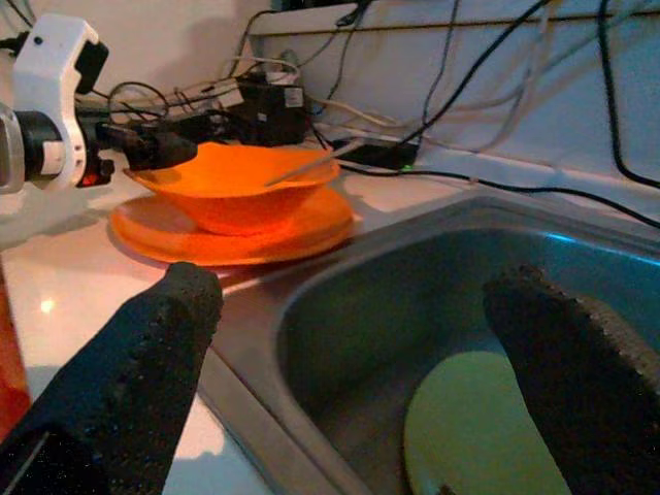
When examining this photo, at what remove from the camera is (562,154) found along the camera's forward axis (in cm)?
48.3

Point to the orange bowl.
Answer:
(232, 187)

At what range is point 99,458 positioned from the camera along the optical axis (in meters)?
0.054

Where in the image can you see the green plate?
(484, 434)

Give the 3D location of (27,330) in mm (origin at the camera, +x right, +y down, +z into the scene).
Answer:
(-204, 60, 284)

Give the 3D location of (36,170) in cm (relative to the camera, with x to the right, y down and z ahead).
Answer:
(-19.8, -4.9, 28.5)

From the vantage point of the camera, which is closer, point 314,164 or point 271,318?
point 271,318

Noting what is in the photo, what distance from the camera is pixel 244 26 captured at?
2.974 ft

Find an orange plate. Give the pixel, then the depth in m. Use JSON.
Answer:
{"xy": [239, 249], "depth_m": 0.364}

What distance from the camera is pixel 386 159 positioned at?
628mm

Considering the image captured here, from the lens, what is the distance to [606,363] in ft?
0.217

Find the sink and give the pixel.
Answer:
(340, 319)

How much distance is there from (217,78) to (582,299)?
0.958m

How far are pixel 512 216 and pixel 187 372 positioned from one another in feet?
1.439

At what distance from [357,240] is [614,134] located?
0.898 feet

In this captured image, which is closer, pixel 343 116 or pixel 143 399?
pixel 143 399

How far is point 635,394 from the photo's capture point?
61 millimetres

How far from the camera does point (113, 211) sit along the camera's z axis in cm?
41.1

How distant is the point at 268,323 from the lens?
0.288 metres

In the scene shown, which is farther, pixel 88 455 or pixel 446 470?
pixel 446 470

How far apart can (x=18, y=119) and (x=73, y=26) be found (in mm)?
80
